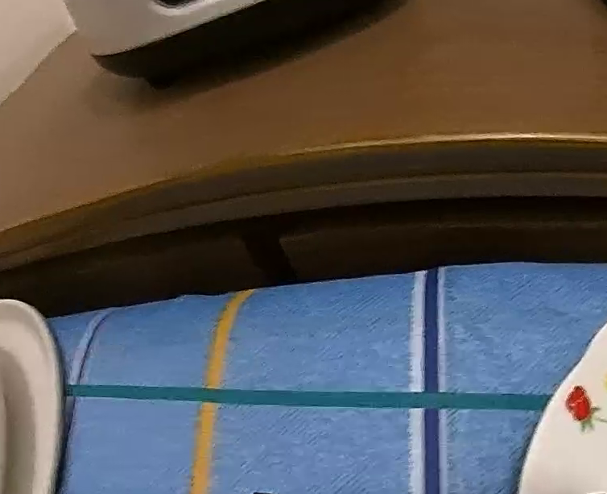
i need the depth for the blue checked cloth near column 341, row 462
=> Somewhere near 14.7 centimetres.
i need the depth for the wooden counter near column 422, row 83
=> Somewhere near 19.6 centimetres.
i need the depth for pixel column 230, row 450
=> Somewhere near 16.2 centimetres.
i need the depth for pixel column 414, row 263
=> Somewhere near 20.9 centimetres.
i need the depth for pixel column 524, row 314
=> Somewhere near 16.0 centimetres.
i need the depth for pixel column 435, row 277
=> Somewhere near 18.4 centimetres.
